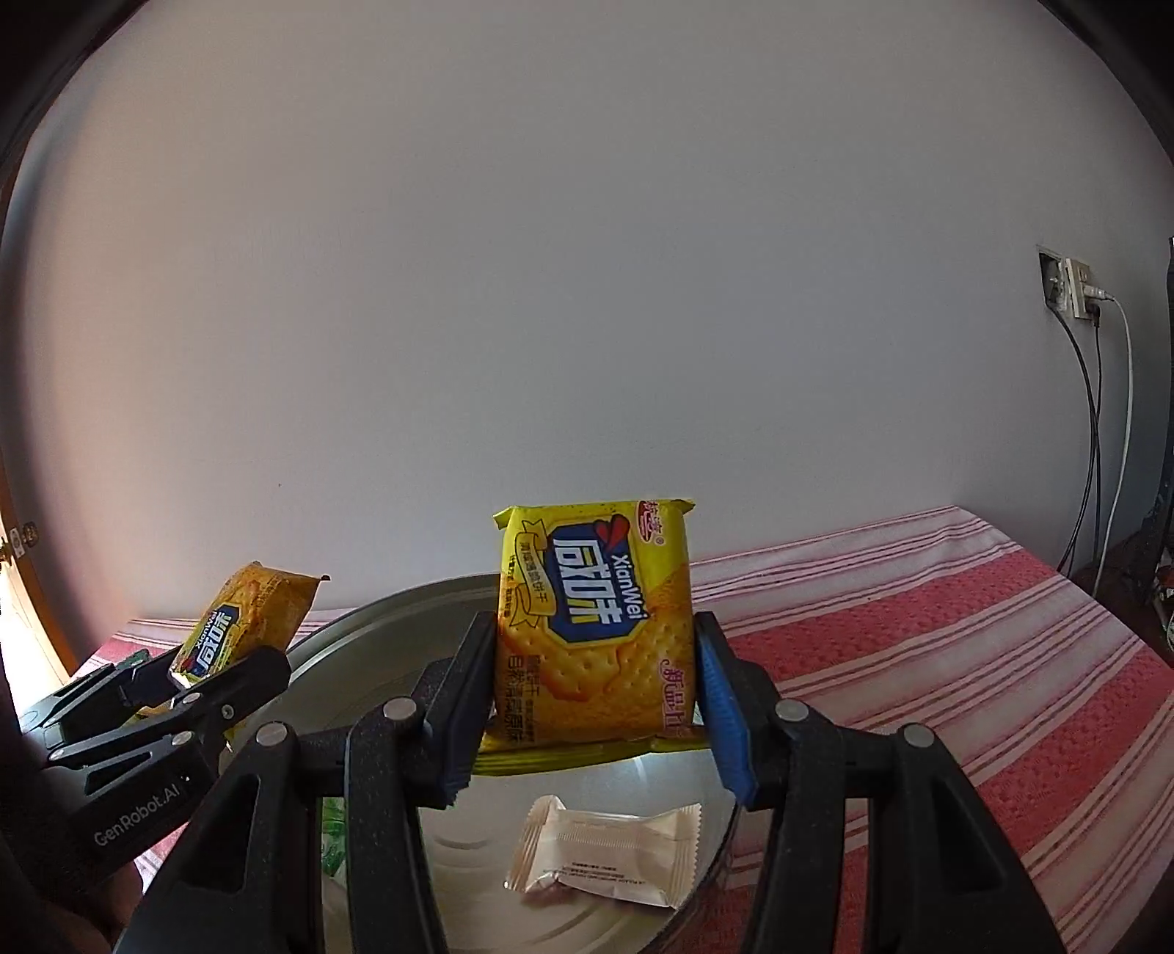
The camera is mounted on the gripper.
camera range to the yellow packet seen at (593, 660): 101 mm
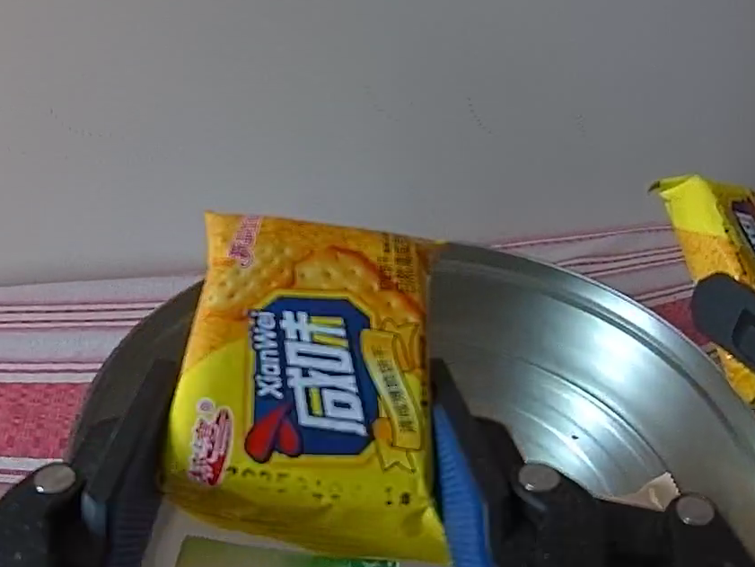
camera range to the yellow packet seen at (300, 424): 83 mm
